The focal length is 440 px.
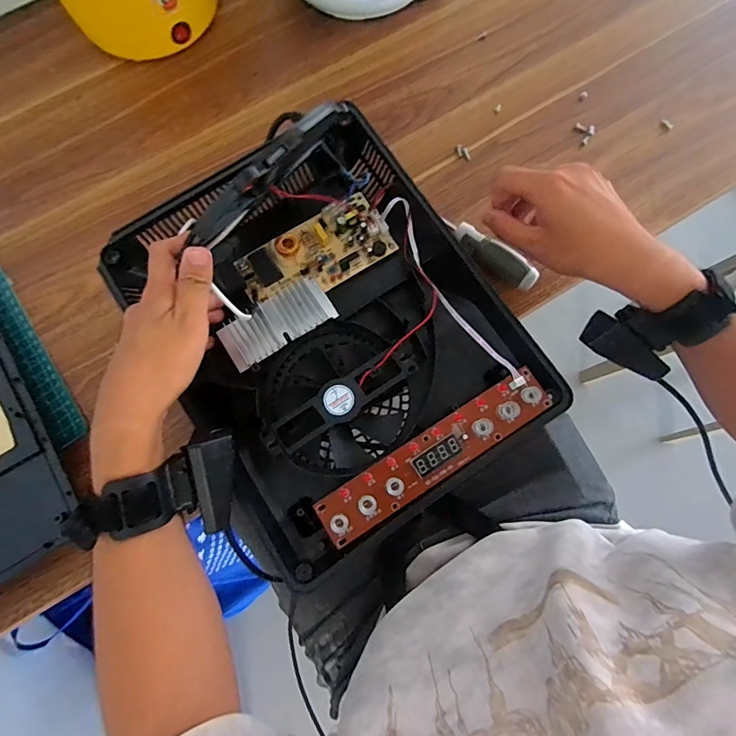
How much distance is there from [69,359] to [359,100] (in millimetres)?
398

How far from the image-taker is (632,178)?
446 millimetres

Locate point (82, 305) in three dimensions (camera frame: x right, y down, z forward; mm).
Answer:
(-280, -61, 429)

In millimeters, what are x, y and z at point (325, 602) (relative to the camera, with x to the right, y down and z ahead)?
(-51, 278, 518)

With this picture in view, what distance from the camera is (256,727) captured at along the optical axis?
0.942ft

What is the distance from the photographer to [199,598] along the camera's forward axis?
29.4 cm

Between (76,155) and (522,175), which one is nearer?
(522,175)

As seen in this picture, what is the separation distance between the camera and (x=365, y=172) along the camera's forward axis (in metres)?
0.43

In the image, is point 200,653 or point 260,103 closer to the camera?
point 200,653

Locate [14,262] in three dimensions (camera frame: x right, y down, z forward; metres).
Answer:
(-0.343, -0.102, 0.424)

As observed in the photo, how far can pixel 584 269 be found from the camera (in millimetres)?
330

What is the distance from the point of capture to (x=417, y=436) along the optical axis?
1.174ft

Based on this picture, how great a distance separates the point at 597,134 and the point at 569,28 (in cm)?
14.3

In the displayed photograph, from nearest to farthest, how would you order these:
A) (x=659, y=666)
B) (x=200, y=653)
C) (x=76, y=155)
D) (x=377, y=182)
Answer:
(x=659, y=666)
(x=200, y=653)
(x=377, y=182)
(x=76, y=155)

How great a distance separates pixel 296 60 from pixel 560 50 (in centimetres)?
29.4

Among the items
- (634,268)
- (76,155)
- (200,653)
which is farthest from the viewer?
(76,155)

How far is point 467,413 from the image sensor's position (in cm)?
36.0

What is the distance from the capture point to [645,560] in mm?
342

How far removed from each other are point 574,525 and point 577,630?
169mm

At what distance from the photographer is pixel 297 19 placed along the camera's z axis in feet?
1.62

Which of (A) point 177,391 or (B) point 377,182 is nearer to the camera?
(A) point 177,391

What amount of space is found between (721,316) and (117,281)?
469mm

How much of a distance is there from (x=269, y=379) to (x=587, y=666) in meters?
0.30
